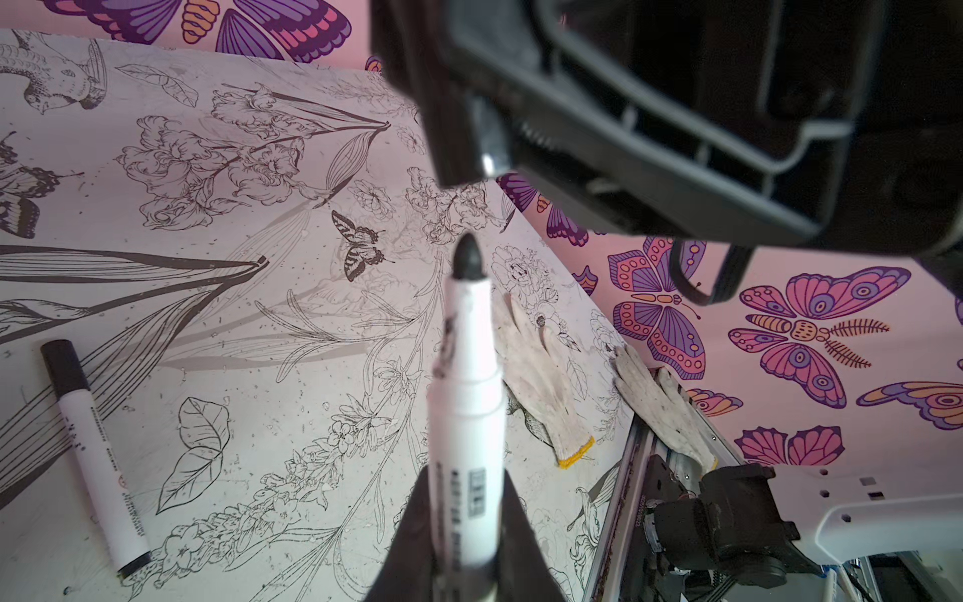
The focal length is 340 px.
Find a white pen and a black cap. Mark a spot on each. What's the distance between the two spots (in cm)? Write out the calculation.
White pen: at (466, 498), depth ≈ 5.8 cm
Black cap: at (65, 370), depth ≈ 20.5 cm
Offset across the image ≈ 24.2 cm
Depth offset = 20.5 - 5.8 = 14.7 cm
Distance = √(offset across the image² + depth offset²) = √(24.2² + 14.7²) = 28.3 cm
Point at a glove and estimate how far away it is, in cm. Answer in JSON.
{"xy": [529, 352], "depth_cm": 45.1}
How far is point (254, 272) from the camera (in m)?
0.310
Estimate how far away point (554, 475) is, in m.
0.381
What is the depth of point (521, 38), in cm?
4.3
